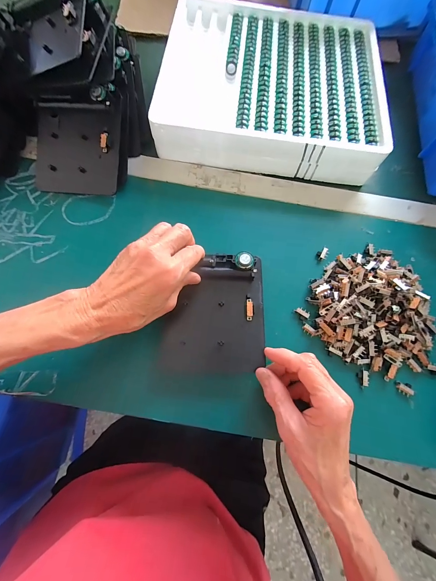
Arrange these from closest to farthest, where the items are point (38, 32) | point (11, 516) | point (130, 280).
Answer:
point (130, 280)
point (38, 32)
point (11, 516)

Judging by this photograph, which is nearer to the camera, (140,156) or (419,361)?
(419,361)

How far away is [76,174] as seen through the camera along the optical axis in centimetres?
32.8

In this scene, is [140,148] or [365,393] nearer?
[365,393]

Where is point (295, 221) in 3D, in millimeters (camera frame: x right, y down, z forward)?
(110, -98, 345)

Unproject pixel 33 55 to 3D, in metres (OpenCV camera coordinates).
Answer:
(-0.234, -0.299, 0.305)

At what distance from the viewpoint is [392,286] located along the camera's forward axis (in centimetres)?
28.3

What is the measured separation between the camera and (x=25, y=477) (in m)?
0.43

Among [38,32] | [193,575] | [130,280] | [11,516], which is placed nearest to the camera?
[130,280]

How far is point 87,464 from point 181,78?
57.6 centimetres

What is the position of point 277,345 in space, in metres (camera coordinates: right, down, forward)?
(0.070, 0.064, 0.289)

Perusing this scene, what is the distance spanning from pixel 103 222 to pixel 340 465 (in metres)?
0.37

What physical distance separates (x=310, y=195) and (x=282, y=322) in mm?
191

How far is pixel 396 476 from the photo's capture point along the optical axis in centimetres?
93.5

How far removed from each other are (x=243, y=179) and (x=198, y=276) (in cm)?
17.8

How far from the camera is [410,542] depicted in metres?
0.88

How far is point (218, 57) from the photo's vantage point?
37.1 cm

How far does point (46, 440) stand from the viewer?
0.46 metres

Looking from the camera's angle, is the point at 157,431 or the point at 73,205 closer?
the point at 73,205

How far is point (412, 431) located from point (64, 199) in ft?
1.65

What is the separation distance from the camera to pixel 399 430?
0.879ft

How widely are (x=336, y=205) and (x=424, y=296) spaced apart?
0.529 ft

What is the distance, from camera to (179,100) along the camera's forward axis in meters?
0.33
